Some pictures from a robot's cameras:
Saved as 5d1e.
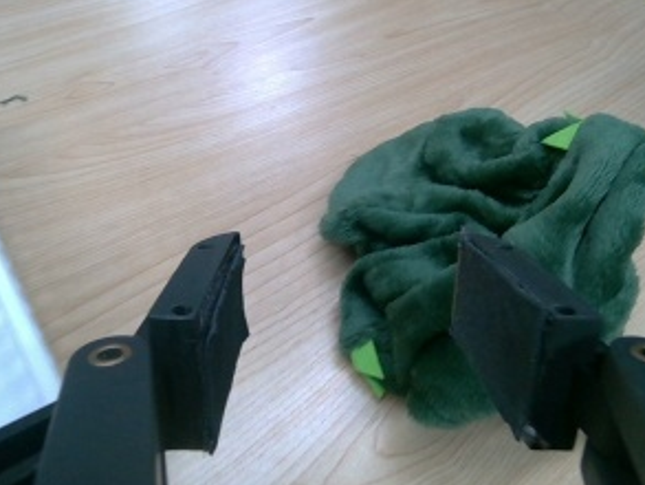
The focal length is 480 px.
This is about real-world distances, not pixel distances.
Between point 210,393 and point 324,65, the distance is 31.8 cm.
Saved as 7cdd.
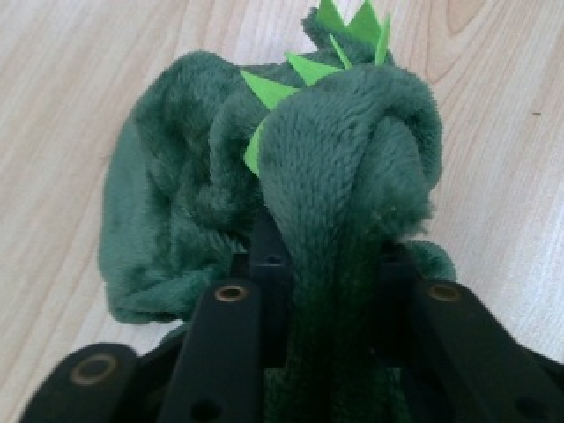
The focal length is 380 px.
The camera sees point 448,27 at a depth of 18.6 cm.
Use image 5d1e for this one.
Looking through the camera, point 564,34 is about 41.0 cm away.
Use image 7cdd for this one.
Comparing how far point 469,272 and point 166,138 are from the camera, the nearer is point 166,138.
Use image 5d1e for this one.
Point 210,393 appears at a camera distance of 7.5 cm.
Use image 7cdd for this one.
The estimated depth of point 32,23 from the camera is 19.4 cm.
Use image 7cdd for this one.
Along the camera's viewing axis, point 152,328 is 17.3 cm out.
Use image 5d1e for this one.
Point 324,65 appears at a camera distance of 35.2 cm.
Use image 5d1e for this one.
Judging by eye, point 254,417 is 19.8 cm from the camera.
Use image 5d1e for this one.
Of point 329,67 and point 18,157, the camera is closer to point 18,157.
